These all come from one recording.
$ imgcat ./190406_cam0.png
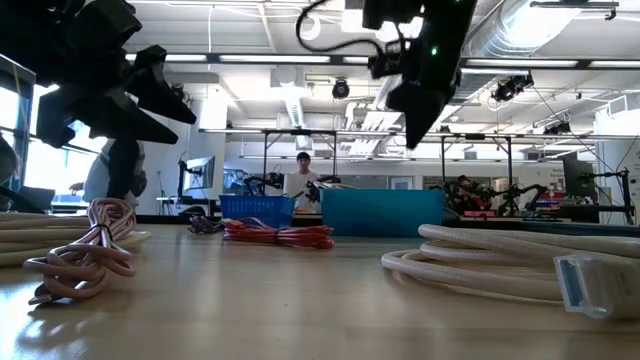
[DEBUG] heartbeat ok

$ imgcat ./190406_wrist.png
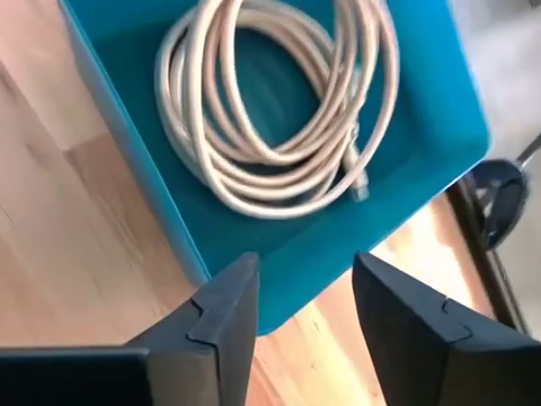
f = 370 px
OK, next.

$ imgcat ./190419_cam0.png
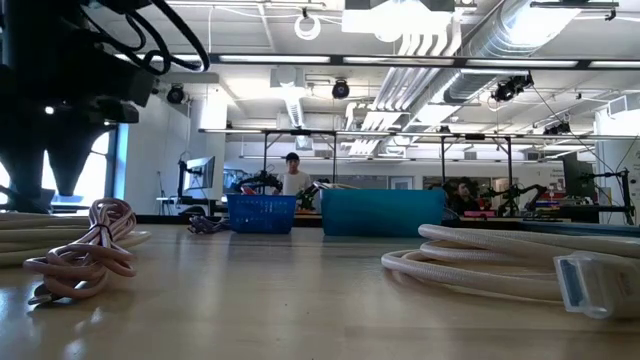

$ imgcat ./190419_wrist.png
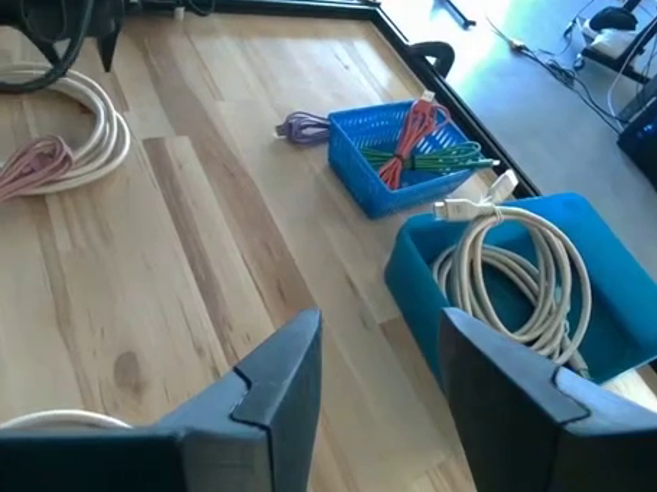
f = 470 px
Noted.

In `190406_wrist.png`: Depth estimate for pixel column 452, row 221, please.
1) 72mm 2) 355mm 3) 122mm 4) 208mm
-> 2
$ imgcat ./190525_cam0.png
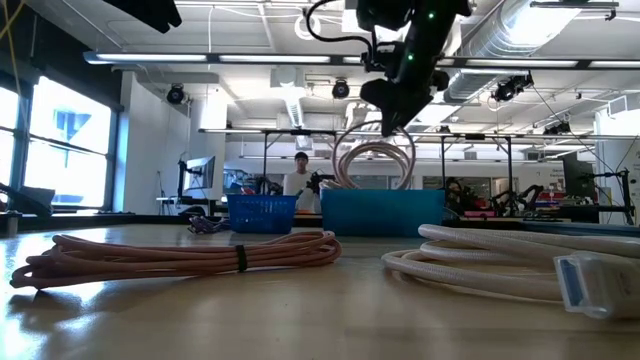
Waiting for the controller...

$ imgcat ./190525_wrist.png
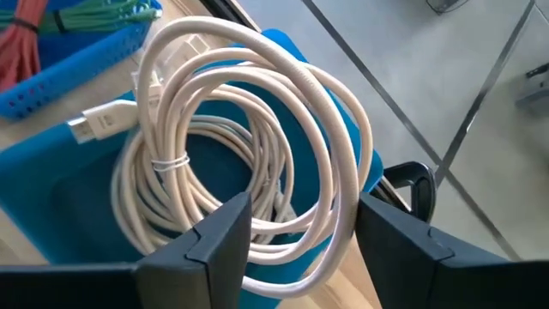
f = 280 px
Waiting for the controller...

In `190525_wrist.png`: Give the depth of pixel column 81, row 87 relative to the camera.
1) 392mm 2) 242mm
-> 2
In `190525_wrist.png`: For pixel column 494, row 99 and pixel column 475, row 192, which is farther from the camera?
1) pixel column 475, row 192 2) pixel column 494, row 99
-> 2
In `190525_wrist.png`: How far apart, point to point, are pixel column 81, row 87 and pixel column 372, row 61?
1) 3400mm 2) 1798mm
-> 2
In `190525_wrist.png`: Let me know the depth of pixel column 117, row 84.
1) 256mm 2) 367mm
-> 1
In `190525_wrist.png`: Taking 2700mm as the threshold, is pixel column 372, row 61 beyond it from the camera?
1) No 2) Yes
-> 1
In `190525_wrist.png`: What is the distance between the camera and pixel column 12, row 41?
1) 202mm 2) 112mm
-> 1
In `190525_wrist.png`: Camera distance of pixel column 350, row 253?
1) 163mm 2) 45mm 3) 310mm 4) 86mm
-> 3
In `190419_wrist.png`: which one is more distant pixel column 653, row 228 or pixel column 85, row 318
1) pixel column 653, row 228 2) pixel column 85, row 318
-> 1
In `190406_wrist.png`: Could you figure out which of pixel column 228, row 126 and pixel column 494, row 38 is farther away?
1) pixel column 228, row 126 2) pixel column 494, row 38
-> 2
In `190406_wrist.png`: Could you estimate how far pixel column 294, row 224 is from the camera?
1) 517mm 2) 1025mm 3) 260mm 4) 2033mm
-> 3
